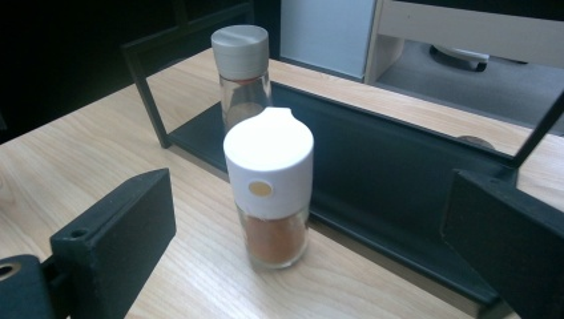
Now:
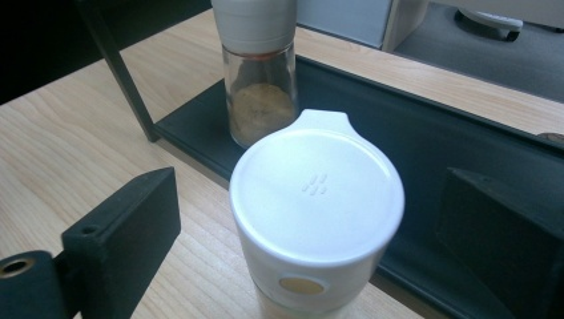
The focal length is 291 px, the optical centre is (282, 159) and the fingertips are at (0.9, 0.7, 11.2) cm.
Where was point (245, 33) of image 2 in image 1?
[234, 66]
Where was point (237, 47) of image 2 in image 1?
[229, 75]
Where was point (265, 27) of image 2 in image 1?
[247, 61]
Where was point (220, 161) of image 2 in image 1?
[218, 158]
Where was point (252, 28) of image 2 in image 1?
[238, 63]
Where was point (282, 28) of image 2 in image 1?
[259, 62]
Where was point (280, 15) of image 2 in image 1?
[257, 54]
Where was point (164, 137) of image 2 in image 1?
[175, 143]
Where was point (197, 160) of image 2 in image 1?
[200, 158]
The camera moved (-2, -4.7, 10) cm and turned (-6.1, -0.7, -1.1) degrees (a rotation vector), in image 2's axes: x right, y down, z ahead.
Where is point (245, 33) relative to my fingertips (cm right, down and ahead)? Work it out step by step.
In image 1: (234, 66)
Lens distortion: small
With the camera's turn undone = (234, 66) rotated by (6.1, 0.7, 1.1) degrees = (238, 30)
Disparity in x = 238 - 245 = -7 px, too small to triangulate
Depth ≈ 20.9 cm
Right of the camera = (x - centre x) * depth / focal length = (245 - 282) * 20.9 / 291 = -2.7 cm
Down from the camera = (y - centre y) * depth / focal length = (33 - 159) * 20.9 / 291 = -9.0 cm
Offset = (right, down, depth) - fingertips = (-2.7, -9.0, 20.9) - (0.9, 0.7, 11.2) = (-3.6, -9.7, 9.7) cm
Is that point where the fingertips would close? no
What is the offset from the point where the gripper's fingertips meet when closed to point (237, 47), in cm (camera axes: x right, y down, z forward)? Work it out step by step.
In image 1: (229, 75)
Lens distortion: small
With the camera's turn undone = (229, 75) rotated by (6.1, 0.7, 1.1) degrees = (233, 39)
Disparity in y = 39 - 47 = -8 px, too small to triangulate
Depth ≈ 22.0 cm
Right of the camera = (x - centre x) * depth / focal length = (237 - 282) * 22.0 / 291 = -3.4 cm
Down from the camera = (y - centre y) * depth / focal length = (47 - 159) * 22.0 / 291 = -8.5 cm
Offset = (right, down, depth) - fingertips = (-3.4, -8.5, 22.0) - (0.9, 0.7, 11.2) = (-4.3, -9.2, 10.8) cm
Is that point where the fingertips would close? no
